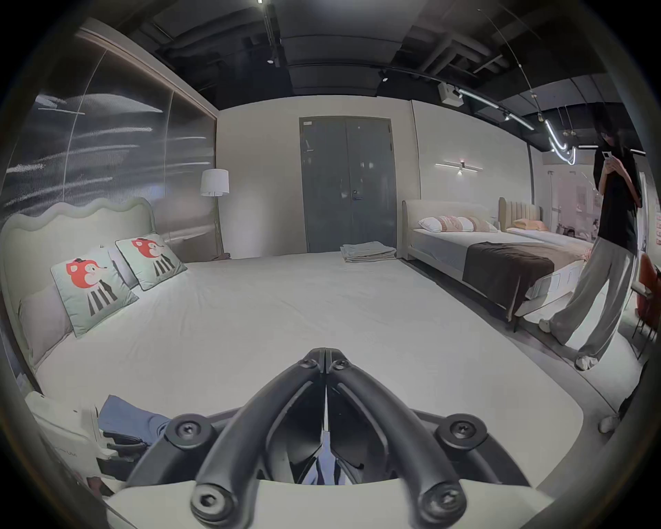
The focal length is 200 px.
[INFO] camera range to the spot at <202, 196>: 2.2 metres
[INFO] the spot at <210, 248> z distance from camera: 2.4 metres
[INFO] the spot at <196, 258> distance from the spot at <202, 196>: 0.9 metres
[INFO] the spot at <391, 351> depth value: 0.4 metres
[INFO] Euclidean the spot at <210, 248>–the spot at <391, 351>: 2.8 metres
